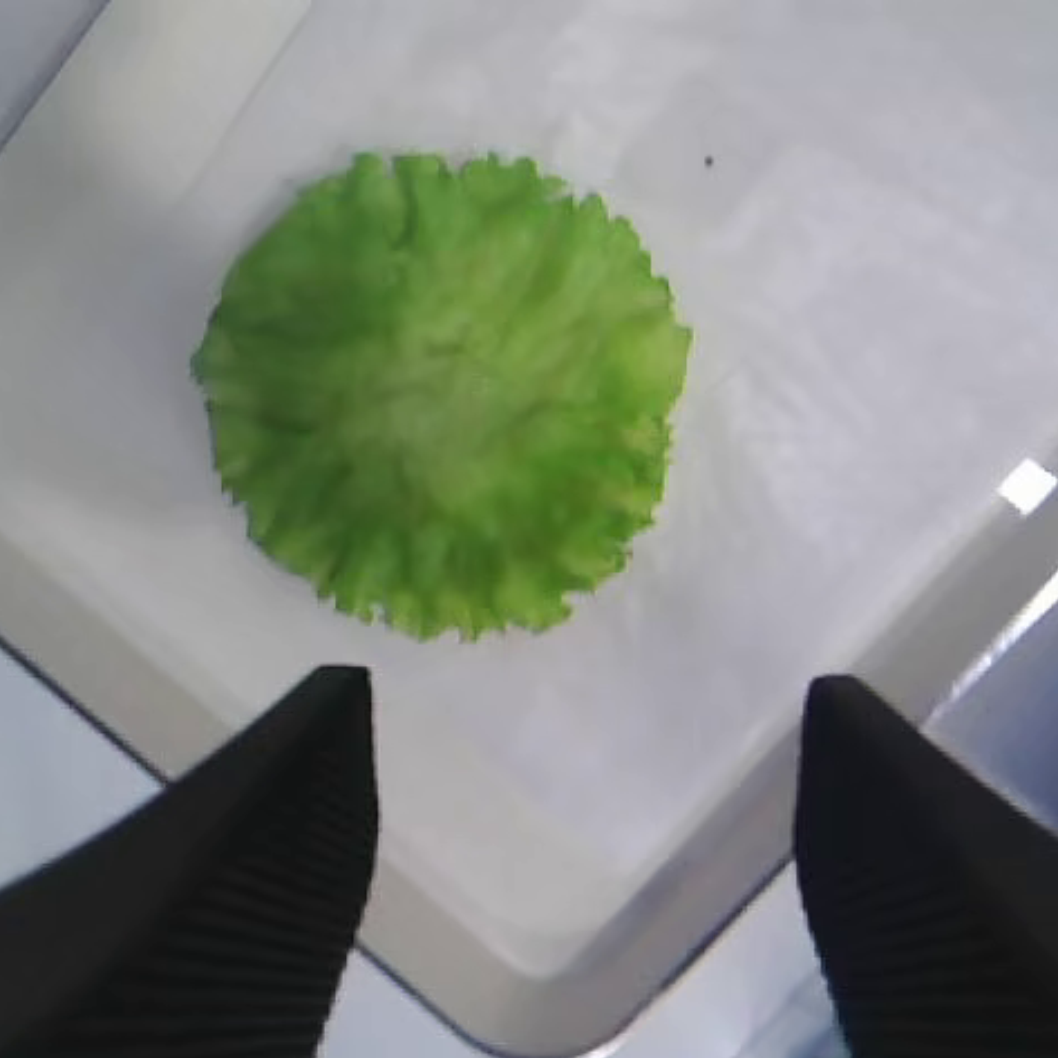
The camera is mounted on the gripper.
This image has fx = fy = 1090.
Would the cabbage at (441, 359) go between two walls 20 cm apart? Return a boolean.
true
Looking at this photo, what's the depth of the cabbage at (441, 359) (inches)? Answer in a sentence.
Measured from the camera, the cabbage at (441, 359) is 10.3 in away.
